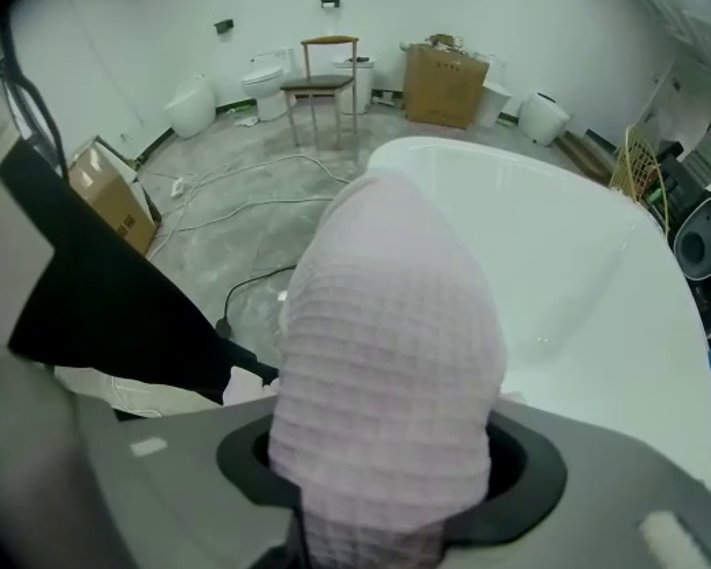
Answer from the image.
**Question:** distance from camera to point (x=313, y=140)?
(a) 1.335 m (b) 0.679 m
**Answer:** a

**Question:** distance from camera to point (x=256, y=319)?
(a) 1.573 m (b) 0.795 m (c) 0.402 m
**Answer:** b

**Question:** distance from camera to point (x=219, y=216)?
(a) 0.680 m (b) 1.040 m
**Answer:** b

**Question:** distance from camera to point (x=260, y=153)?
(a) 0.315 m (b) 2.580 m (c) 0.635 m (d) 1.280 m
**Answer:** d

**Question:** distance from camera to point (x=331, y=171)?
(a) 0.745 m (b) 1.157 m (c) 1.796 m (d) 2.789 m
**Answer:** b

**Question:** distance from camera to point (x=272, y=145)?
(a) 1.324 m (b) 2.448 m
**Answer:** a

